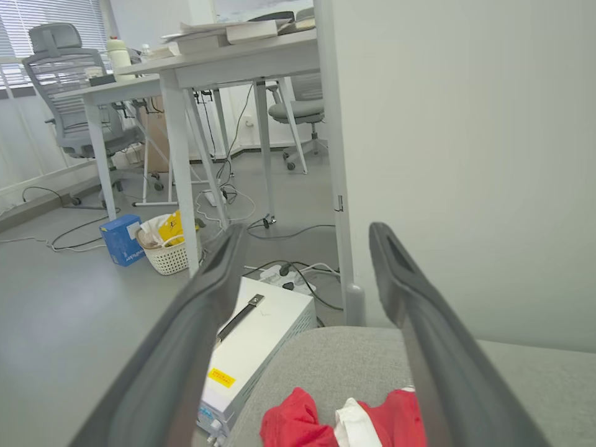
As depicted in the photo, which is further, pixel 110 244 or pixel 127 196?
pixel 127 196

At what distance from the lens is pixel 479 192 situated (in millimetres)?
482

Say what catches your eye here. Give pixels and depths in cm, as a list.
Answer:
- white box (255,347): 65.8 cm

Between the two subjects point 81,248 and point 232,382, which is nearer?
point 232,382

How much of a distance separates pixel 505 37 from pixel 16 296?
6.341 ft

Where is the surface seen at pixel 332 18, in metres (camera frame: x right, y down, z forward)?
(0.052, -0.311, 0.444)

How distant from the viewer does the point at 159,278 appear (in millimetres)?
1298

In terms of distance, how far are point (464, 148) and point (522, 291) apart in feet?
0.928

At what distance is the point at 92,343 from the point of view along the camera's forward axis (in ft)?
3.319

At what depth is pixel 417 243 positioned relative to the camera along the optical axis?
568 mm

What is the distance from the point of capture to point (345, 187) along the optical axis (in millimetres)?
574

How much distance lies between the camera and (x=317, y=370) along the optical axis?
1.210 ft

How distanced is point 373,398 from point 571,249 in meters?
0.409

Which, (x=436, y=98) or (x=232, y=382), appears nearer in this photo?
(x=436, y=98)

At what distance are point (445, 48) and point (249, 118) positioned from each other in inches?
115.90

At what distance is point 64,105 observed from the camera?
1982 millimetres

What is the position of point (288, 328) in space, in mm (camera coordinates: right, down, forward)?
(-22, 239, 698)

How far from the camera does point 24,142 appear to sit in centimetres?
223.7
